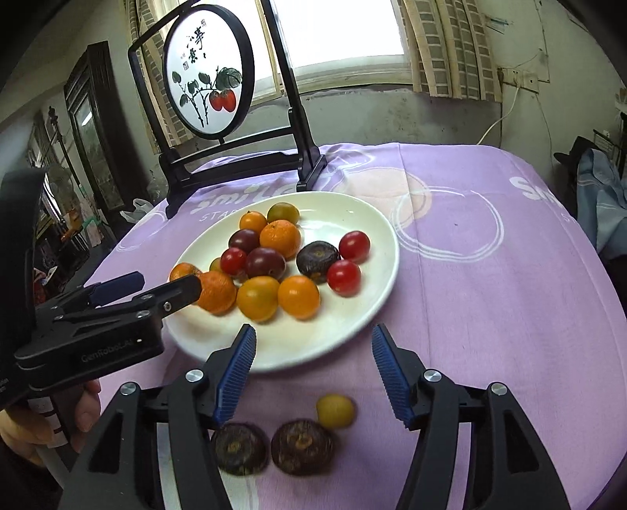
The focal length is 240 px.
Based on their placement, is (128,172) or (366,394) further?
(128,172)

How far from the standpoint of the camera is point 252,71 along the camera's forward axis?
0.869ft

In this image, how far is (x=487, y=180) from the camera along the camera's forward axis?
293mm

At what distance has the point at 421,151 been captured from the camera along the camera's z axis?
39.9 cm

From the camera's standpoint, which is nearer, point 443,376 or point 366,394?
point 443,376

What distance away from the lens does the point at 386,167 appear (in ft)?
1.233

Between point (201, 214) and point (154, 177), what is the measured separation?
134.0cm

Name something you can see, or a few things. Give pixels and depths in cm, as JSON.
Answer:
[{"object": "white plate", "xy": [352, 219], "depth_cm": 28.4}, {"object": "red tomato", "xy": [233, 261], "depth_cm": 23.6}, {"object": "yellow tomato", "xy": [335, 410], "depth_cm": 13.6}]

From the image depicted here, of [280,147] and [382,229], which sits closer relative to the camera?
[382,229]

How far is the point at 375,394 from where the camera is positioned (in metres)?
0.154

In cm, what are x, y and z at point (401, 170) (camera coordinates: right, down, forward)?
(14.2, -15.8, 35.5)

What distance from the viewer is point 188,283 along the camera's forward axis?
0.139 m

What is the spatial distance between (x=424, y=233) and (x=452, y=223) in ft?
0.136

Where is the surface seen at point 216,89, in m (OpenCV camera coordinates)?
(-0.174, -0.315, 0.316)

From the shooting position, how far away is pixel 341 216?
0.295 m

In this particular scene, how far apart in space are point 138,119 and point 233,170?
4.215ft

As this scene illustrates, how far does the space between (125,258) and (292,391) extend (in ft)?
1.476

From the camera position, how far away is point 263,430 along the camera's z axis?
0.486ft
